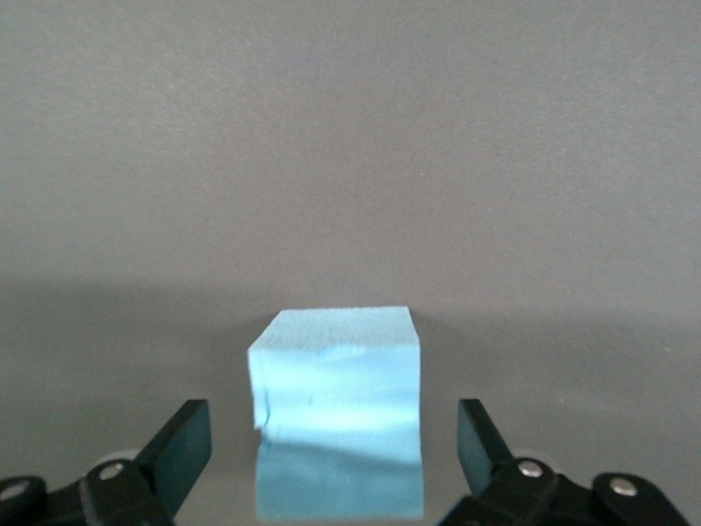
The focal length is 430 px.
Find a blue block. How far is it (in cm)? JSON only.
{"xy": [336, 372], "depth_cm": 13.4}
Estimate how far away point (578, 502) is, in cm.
9.9
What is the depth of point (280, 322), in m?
0.172
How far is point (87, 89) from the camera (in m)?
0.180
